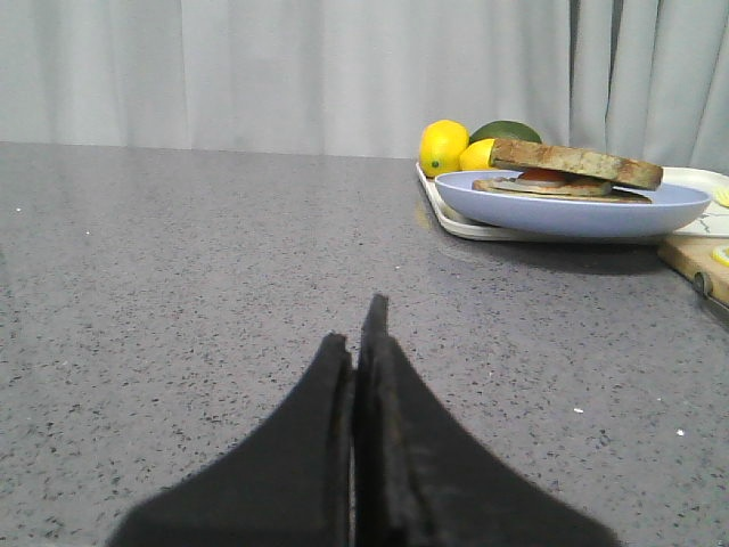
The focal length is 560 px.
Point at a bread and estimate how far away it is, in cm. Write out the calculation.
Position in the image: (509, 154)
Edges: (492, 151), (661, 176)
Span in the image = √((661 − 492)² + (176 − 151)²) = 171 px
True span ≈ 13.6 cm
Depth = focal length × true span ÷ span in the image = 560 × 13.6 ÷ 171 = 44.5 cm
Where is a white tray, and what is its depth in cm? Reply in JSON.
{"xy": [712, 225], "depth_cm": 53.9}
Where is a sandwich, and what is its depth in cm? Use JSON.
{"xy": [555, 171], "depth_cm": 47.4}
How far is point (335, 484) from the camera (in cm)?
7.0
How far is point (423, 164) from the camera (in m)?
0.654
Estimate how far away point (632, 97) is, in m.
0.769
